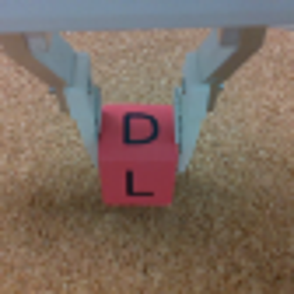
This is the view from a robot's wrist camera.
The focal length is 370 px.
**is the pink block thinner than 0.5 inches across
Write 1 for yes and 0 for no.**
0

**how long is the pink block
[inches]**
2.0

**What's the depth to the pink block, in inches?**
6.3

